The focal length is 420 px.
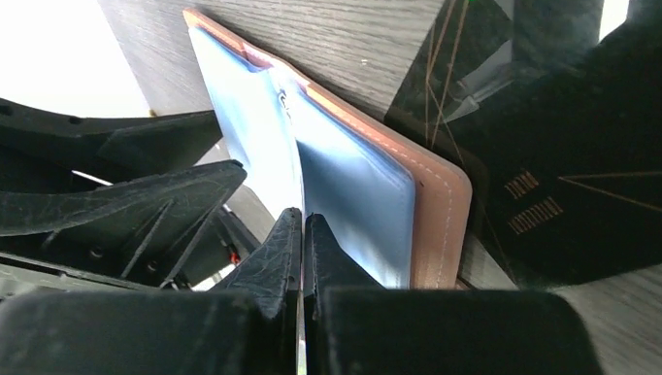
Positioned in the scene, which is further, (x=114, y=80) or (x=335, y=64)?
(x=114, y=80)

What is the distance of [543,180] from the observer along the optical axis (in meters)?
0.076

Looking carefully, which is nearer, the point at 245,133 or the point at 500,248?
the point at 500,248

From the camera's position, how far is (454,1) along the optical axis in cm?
7.1

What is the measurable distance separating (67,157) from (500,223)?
21.6cm

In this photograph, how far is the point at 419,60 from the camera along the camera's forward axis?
86 mm

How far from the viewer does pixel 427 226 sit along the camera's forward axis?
10.6 cm

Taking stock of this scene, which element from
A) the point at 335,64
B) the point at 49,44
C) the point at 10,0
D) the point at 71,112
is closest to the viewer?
the point at 335,64

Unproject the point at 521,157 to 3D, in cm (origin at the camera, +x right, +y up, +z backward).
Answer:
(3.4, 0.5, -7.7)

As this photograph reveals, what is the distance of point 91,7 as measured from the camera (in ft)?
1.770

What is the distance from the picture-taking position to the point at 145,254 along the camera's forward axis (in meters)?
0.212

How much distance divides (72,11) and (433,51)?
2.007 ft

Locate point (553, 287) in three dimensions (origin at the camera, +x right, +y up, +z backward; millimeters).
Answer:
(45, -20, -88)

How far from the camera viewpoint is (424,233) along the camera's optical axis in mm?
108

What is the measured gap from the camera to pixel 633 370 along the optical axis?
0.082m

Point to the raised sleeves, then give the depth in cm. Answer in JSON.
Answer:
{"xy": [355, 191], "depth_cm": 12.7}

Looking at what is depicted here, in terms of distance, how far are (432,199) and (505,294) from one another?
6.4 centimetres

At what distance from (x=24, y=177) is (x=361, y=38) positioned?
0.632 feet
